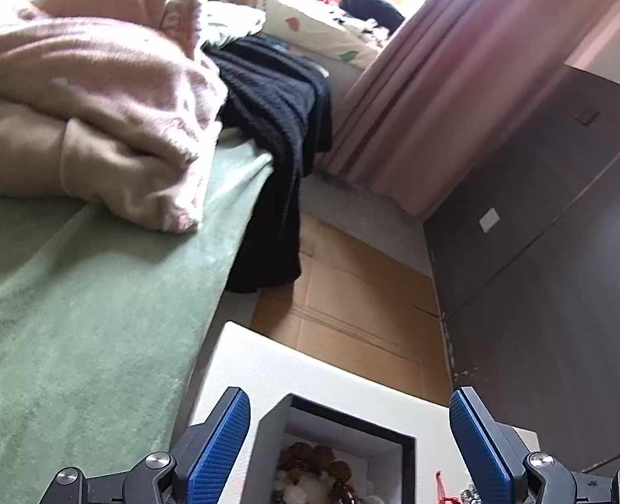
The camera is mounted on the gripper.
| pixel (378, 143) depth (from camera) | 139.6cm |
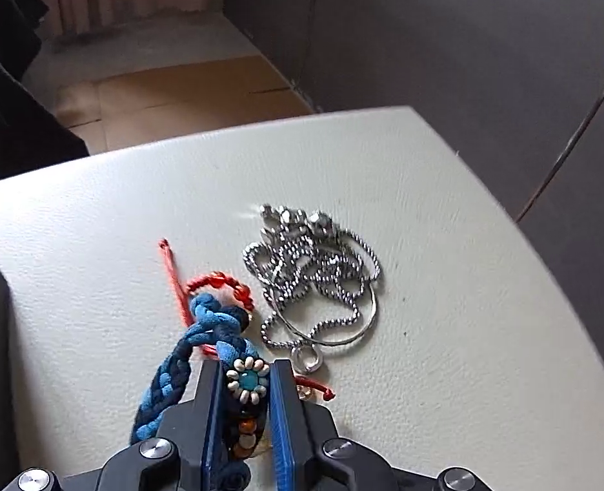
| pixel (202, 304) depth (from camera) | 13.7cm |
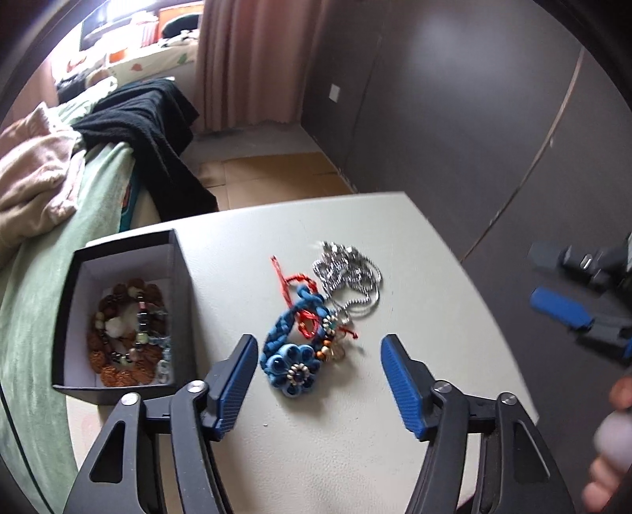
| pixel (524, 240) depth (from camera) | 39.8cm |
